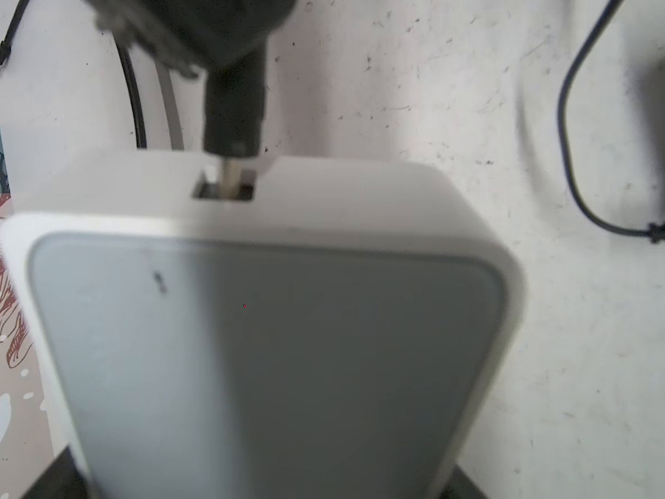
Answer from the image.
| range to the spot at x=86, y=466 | 6.6 centimeters. |
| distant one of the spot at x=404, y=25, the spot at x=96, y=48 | The spot at x=96, y=48. |
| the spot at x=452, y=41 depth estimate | 13.7 centimeters. |
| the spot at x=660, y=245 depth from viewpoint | 12.6 centimeters. |
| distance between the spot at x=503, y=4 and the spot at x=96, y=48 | 26.5 centimeters. |
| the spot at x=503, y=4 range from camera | 12.8 centimeters. |
